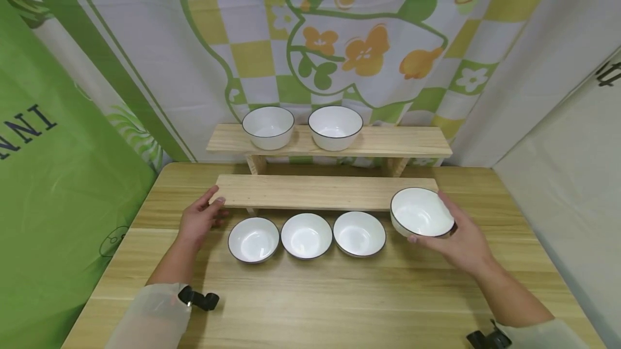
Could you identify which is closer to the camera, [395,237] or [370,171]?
[395,237]

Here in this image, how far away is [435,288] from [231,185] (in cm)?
52.8

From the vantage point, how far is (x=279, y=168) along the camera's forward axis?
2.440 feet

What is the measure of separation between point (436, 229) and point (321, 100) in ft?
1.270

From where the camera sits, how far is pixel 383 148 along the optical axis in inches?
20.55

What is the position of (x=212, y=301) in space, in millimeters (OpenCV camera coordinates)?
(-177, 268, 443)

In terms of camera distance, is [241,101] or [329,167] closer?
[241,101]

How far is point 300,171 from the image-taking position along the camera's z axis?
74.7cm

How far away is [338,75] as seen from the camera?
46.3 centimetres

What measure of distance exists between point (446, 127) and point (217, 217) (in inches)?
24.44

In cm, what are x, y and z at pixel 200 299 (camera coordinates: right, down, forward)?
(-19.7, 25.7, 43.5)

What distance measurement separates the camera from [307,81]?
0.476 m

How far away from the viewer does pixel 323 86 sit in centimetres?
48.1

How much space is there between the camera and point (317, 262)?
53.7cm

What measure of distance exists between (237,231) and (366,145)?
36.2 cm

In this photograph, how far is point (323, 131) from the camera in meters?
0.528

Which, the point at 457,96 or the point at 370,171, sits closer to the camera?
the point at 457,96

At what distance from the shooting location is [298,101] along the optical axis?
0.570 meters

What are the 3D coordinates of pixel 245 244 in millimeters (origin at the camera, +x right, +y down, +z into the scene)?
(-137, 174, 525)

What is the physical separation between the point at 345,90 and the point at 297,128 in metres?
0.143

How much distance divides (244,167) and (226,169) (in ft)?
0.198
